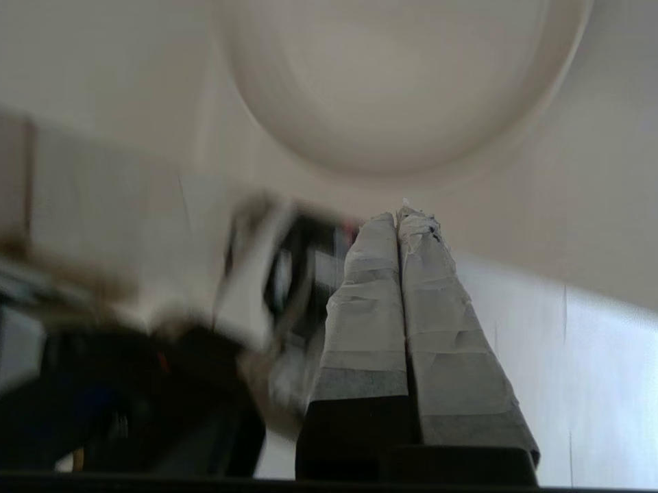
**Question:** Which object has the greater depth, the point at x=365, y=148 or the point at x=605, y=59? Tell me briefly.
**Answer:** Farther: the point at x=365, y=148

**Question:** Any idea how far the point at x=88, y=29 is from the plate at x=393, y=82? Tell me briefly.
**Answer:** 219 mm or so.

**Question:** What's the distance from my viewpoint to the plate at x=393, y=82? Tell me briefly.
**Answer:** Roughly 251 mm from the viewpoint.

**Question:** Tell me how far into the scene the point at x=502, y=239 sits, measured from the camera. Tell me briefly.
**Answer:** Roughly 251 mm.

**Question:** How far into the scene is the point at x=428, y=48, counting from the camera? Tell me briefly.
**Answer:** Maybe 241 mm.

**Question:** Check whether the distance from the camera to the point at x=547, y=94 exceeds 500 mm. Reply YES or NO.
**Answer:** NO

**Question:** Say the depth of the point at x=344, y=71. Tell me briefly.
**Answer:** About 260 mm.

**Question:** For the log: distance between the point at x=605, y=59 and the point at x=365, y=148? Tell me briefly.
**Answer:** Around 135 mm, point to point.

